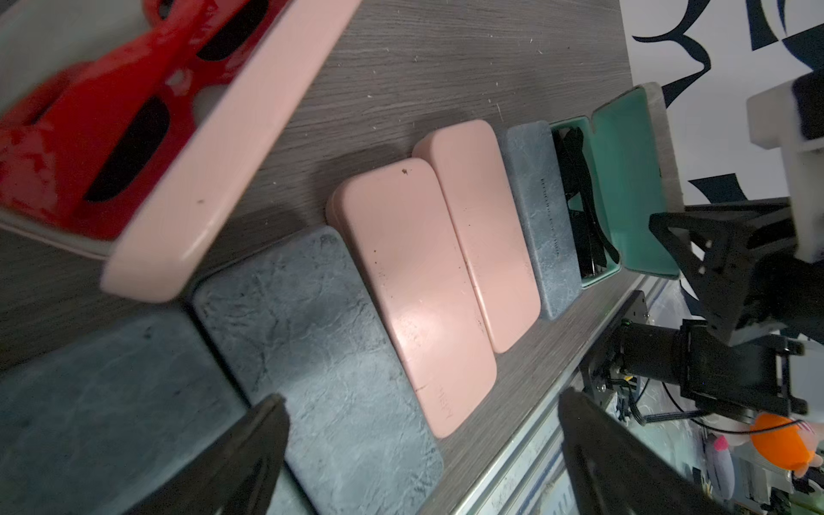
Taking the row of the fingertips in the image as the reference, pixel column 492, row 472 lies below it.
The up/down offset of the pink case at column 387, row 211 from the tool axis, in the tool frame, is 1.3 inches up.
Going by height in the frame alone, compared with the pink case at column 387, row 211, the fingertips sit lower.
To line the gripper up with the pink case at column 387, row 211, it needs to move 0.7 inches left.
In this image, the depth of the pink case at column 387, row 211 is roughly 6.4 inches.
